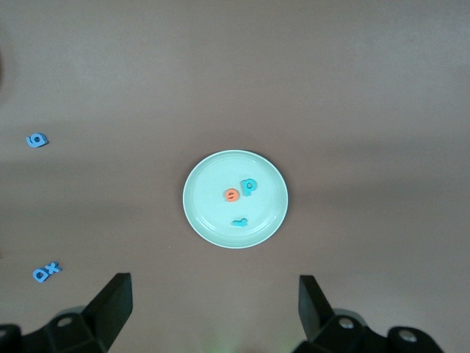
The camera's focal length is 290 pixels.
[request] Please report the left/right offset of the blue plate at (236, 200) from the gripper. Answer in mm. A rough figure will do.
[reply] Right: 13mm
